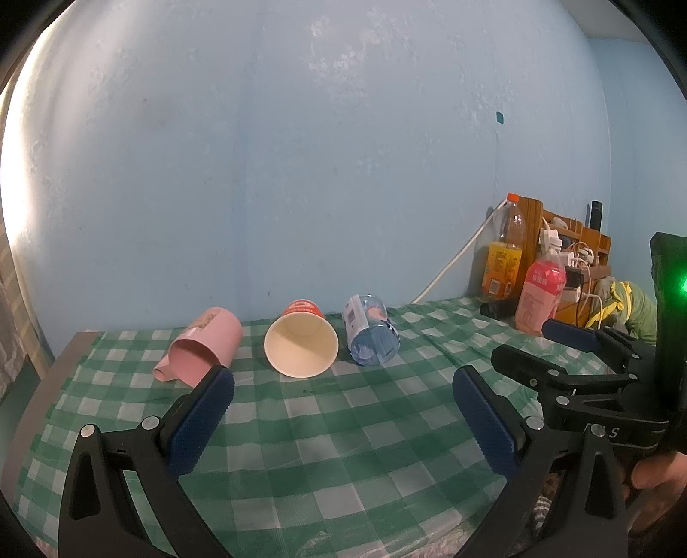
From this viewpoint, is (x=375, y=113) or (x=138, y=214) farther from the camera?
(x=375, y=113)

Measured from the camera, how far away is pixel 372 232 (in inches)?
18.38

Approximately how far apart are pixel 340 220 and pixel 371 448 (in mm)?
349

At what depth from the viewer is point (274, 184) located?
1.237ft

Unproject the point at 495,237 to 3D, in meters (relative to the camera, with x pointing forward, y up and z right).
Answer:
(0.587, 0.132, 0.394)

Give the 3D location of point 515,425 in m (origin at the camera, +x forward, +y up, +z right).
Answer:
(0.061, -0.043, 0.054)

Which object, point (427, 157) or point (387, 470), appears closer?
point (387, 470)

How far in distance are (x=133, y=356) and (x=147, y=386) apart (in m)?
0.082

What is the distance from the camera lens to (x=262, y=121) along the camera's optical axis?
331 millimetres

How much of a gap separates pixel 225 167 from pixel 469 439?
0.479 metres

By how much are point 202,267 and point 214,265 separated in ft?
0.063

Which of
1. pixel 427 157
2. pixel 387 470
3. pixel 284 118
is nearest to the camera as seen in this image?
pixel 387 470

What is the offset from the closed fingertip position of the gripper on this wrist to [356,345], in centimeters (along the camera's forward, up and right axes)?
(20.3, -3.8, 1.9)

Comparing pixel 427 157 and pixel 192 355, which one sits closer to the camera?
pixel 192 355

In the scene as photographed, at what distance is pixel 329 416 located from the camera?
0.260 meters

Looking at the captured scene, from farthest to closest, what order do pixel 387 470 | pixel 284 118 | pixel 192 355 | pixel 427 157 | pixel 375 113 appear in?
1. pixel 427 157
2. pixel 375 113
3. pixel 284 118
4. pixel 192 355
5. pixel 387 470

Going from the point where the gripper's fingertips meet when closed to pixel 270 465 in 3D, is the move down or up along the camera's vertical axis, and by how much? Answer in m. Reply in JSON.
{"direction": "down", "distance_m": 0.125}

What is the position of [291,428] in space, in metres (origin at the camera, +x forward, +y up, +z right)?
(0.239, -0.142, -0.051)

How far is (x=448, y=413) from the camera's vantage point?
0.265m

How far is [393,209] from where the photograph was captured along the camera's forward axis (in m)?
0.465

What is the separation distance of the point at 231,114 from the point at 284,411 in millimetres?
414

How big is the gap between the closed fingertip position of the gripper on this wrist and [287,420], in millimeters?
166

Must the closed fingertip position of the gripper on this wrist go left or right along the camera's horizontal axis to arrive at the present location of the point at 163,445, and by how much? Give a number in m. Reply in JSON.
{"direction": "left", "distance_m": 0.054}

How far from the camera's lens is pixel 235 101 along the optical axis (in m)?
0.303

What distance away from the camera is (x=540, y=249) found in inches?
19.47

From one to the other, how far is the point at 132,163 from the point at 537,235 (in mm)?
819

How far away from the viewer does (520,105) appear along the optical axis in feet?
1.570
